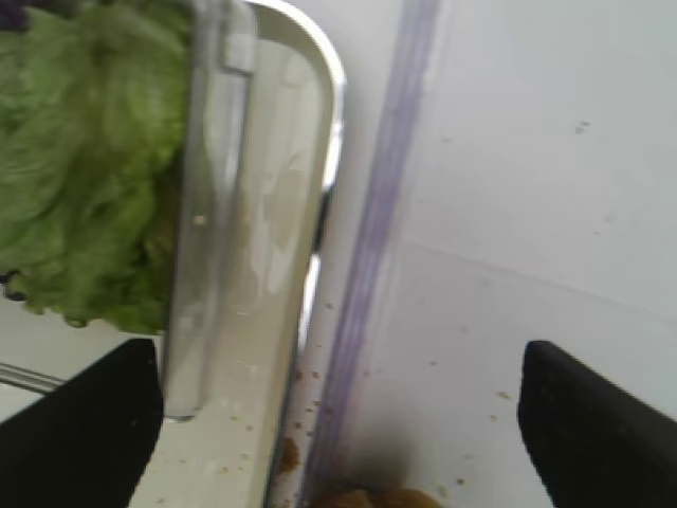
Operator: Tell me by how much the point at column 224, row 98 is farther from the camera than the point at column 133, row 461. Use centimeters. Reply in plain English.
Robot: Something like 4.3 cm.
Operator: How far is the point at column 449, row 260 from me, looking through this camera? Use centimeters. Reply in plain English.
Robot: Roughly 19.9 cm from the viewpoint.
Operator: What's the camera's distance to the point at column 543, row 315? Use centimeters. Reply in plain English.
Robot: Close to 20.1 cm.
Operator: So how far away from us is the point at column 533, row 42 in this picture? Use centimeters. Reply in plain English.
Robot: Depth: 17.8 cm.
